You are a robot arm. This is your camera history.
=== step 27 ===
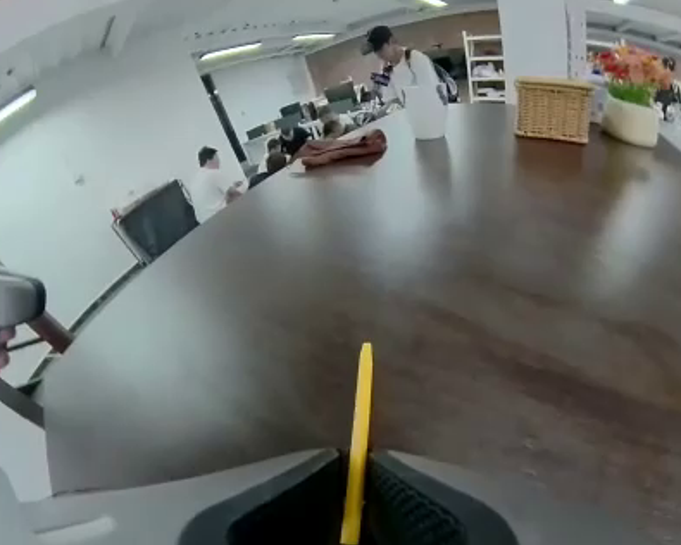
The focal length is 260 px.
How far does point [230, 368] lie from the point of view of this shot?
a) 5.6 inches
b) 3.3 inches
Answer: a
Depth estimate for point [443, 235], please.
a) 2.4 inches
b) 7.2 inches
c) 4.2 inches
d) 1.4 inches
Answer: b
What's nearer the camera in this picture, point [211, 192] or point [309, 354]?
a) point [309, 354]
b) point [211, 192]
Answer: a
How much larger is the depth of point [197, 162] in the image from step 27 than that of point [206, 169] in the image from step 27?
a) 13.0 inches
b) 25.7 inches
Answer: b
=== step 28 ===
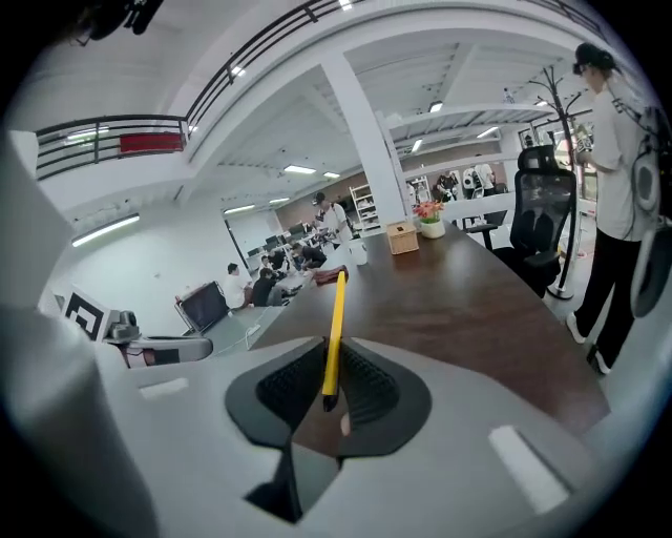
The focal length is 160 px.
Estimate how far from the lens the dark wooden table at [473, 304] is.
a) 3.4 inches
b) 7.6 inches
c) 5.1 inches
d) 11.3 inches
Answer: d
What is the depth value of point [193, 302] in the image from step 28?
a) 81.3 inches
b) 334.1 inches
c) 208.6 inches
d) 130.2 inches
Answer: a
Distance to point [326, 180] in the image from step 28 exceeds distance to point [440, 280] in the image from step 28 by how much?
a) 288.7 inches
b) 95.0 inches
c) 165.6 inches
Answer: c
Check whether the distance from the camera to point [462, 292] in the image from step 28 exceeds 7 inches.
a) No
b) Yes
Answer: b
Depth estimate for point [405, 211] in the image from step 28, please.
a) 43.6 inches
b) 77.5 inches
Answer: a
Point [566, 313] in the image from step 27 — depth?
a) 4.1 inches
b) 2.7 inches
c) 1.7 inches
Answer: a
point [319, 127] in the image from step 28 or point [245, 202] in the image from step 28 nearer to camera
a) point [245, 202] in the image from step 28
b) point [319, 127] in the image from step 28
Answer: b
